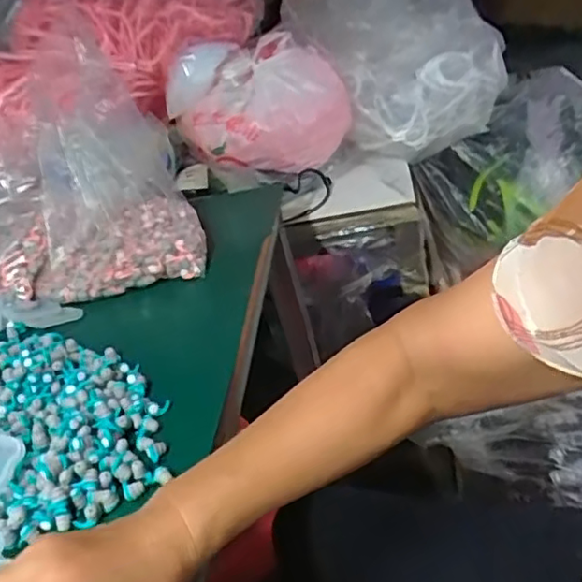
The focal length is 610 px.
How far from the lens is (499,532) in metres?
0.516

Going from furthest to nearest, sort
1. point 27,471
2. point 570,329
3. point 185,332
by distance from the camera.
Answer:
point 185,332, point 27,471, point 570,329

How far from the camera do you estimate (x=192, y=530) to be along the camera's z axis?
336 mm

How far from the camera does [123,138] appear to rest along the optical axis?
0.777 m

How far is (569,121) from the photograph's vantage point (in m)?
0.921

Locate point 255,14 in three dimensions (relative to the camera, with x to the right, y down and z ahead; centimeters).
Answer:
(-6.2, -49.2, 110.0)

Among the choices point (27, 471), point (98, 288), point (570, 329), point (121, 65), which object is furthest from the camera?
point (121, 65)

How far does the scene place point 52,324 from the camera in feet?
2.119

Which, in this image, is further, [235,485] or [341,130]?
[341,130]

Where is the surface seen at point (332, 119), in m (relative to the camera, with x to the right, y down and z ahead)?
(0.061, -0.253, 0.906)

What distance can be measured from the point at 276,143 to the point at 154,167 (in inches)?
6.97

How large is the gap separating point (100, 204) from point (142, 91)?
29.9 centimetres

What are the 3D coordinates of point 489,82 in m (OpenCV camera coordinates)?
(0.304, -0.318, 0.942)

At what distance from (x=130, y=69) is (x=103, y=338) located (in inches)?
17.10

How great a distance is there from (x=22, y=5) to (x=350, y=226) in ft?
1.983

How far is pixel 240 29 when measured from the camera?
1045 millimetres

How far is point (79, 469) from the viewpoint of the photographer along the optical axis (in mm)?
438

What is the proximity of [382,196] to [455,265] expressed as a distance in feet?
0.666

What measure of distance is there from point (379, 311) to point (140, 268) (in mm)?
1096

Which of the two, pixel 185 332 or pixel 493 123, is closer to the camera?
pixel 185 332

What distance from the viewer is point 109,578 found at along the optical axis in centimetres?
30.4

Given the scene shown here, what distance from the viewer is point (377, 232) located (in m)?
0.896

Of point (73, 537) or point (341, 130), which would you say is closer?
point (73, 537)
